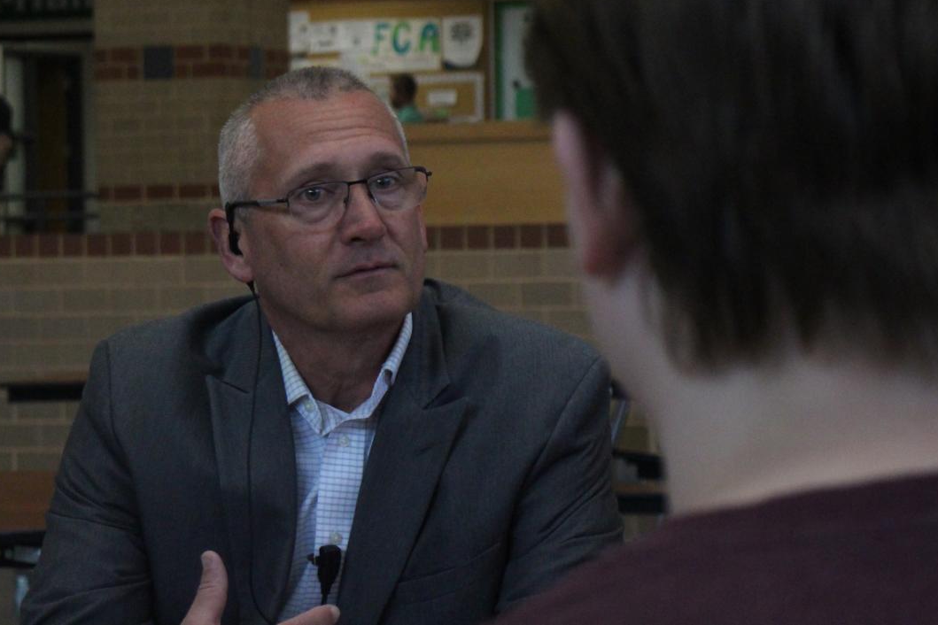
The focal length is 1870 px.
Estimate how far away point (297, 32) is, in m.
16.000
